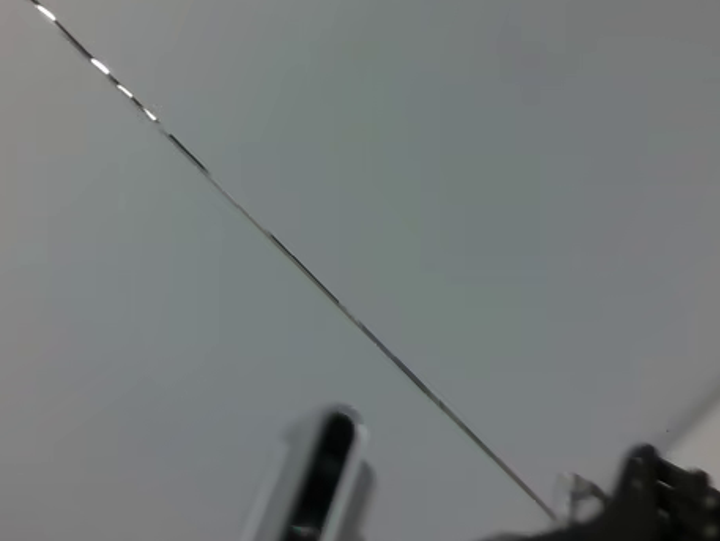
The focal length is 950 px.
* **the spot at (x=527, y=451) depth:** 79.9 cm
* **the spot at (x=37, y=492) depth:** 77.9 cm
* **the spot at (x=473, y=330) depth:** 79.2 cm
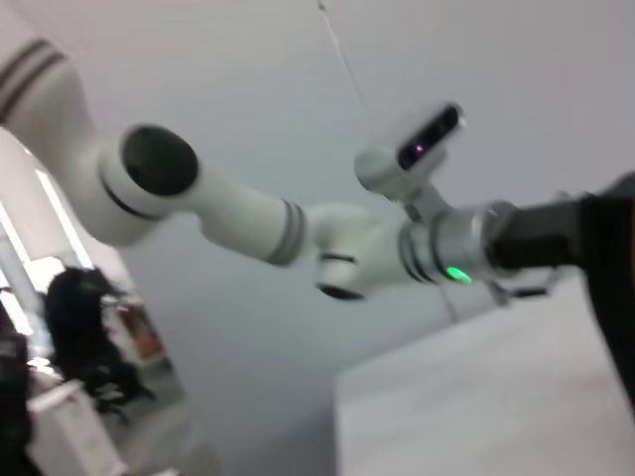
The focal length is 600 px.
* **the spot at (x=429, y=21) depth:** 81.2 cm
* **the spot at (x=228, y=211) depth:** 46.5 cm
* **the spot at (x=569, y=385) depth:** 53.6 cm
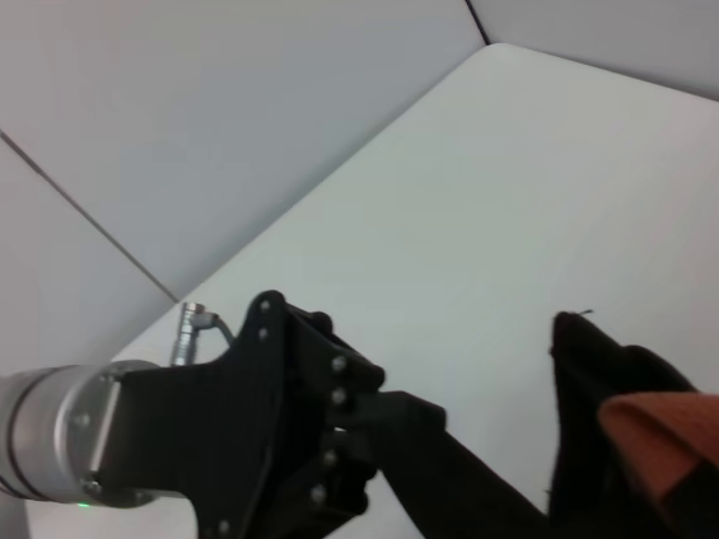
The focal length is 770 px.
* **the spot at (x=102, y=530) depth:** 56.2 cm
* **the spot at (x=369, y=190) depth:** 69.6 cm
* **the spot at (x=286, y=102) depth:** 72.9 cm
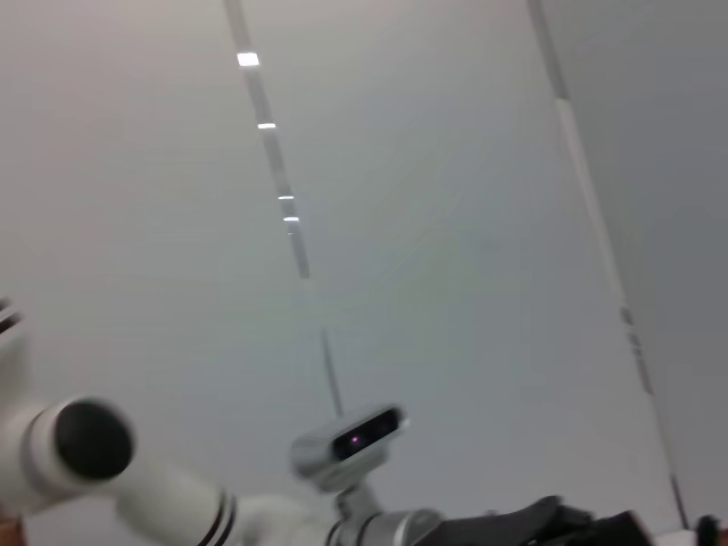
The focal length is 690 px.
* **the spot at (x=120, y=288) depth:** 85.4 cm
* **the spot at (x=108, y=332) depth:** 84.5 cm
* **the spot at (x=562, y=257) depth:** 95.5 cm
